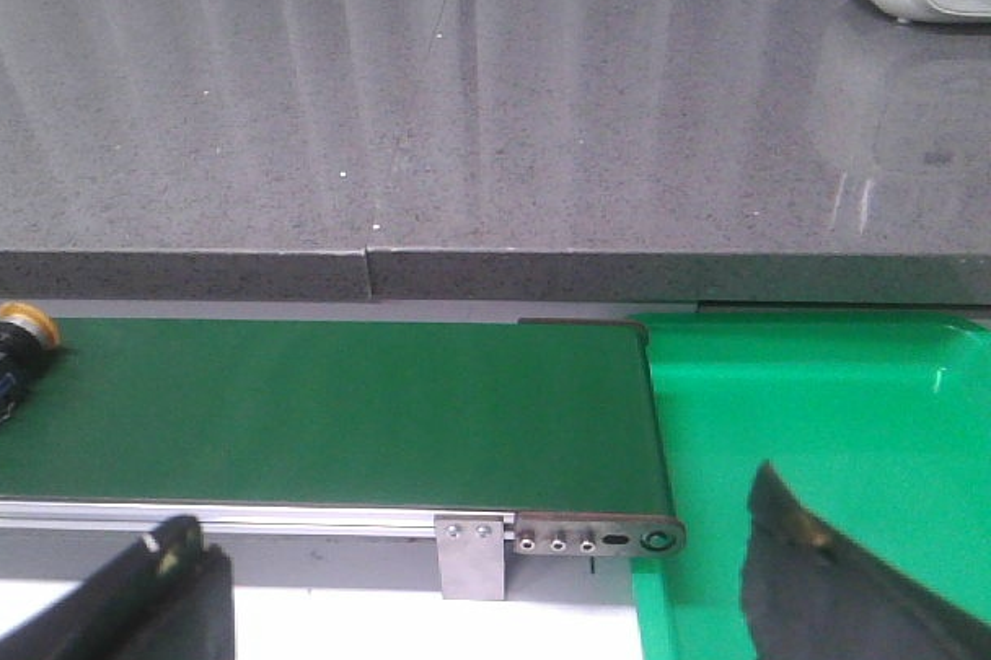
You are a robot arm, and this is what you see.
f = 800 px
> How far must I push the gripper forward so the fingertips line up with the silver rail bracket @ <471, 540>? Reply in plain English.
The forward distance from the fingertips along the tool axis to the silver rail bracket @ <471, 540> is 9.4 inches.
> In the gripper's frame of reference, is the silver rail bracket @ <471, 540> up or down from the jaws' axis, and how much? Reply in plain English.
The TCP, moving up or down in the gripper's own frame to center on the silver rail bracket @ <471, 540>, needs to go 6.2 inches down.
